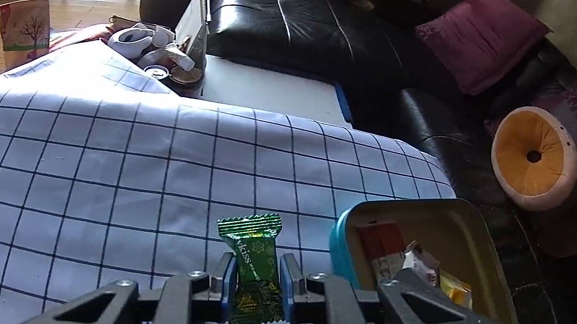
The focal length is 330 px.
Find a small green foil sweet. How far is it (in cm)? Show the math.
Pixel: (250, 236)
Edges: (248, 216), (261, 323)
Size in the image = √((261 − 248)² + (323 − 216)²) = 108 px
Physical size ≈ 4.8 cm
Distance from the camera = focal length × physical size ÷ size in the image = 330 × 4.8 ÷ 108 = 14.7 cm
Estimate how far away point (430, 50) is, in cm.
143.8
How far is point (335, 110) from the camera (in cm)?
98.4
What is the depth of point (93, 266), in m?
0.22
